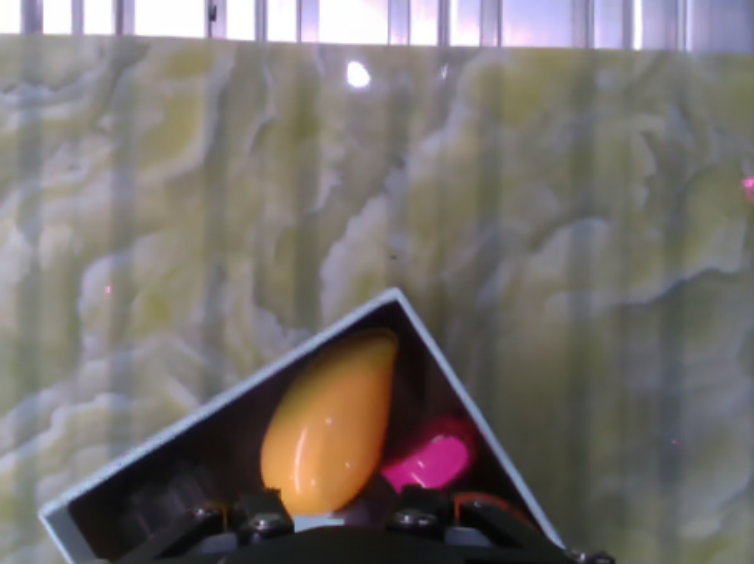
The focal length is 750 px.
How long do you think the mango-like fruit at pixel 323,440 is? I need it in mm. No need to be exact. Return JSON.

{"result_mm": 69}

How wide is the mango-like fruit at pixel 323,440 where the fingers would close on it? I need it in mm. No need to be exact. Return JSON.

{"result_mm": 43}

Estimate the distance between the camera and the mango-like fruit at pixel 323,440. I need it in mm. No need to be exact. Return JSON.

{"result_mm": 289}

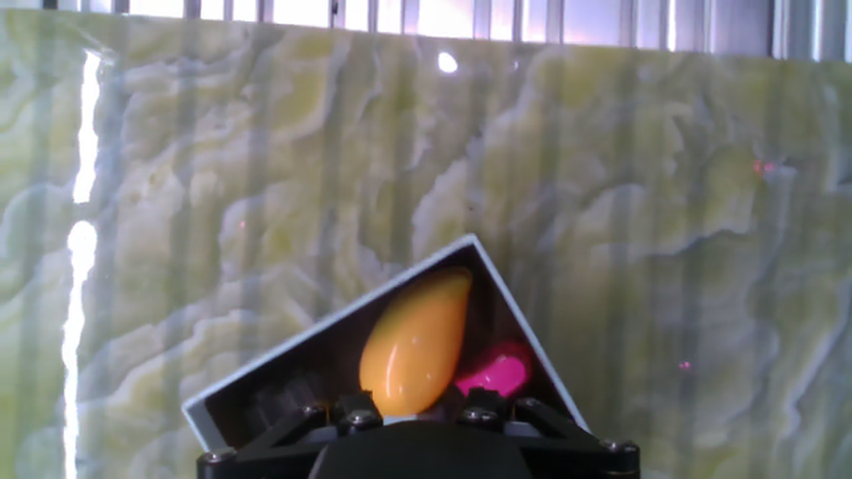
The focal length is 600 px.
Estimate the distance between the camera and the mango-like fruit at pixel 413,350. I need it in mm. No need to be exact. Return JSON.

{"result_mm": 289}

